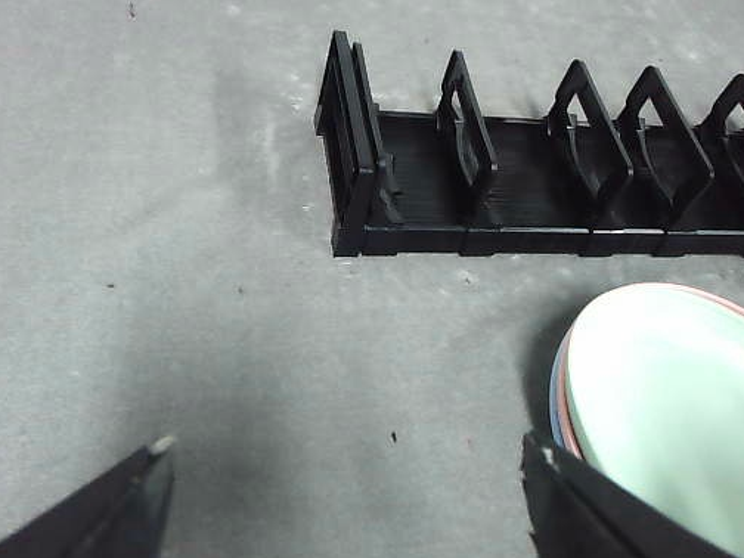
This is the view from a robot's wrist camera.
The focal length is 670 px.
Say someone nudges the mint-green plate at (690, 393) straight toward the middle of the picture. Would it slide left or right? -> left
Does a rightward nudge carry the mint-green plate at (690, 393) toward the centre or away from the centre of the image? -> away from the centre
